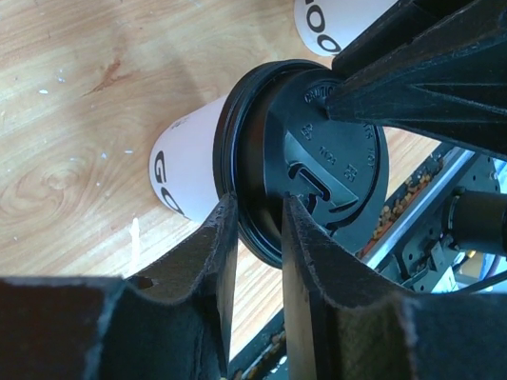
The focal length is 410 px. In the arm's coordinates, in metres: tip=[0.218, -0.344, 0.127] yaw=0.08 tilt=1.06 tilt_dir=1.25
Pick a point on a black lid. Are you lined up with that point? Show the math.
Black lid: pixel (311, 156)
Going straight down, the gripper lands at: (195, 196)
Error right in the picture ≈ 0.023 m
Error up in the picture ≈ 0.017 m
Picture right, in the arm's axes = (cos(yaw), sin(yaw)) = (cos(0.08), sin(0.08)) = (0.997, 0.080)
Picture up, in the arm's axes = (-sin(yaw), cos(yaw)) = (-0.080, 0.997)
Move = error right × picture right + error up × picture up = 0.023 × (0.997, 0.080) + 0.017 × (-0.080, 0.997) = (0.022, 0.019) m
Goal = tip + move = (0.218, -0.344) + (0.022, 0.019) = (0.240, -0.325) m
Distance to move = √(0.022² + 0.019²) = 0.029 m
Lined up (within 0.02 m)? 0.029 ≥ 0.02, so no
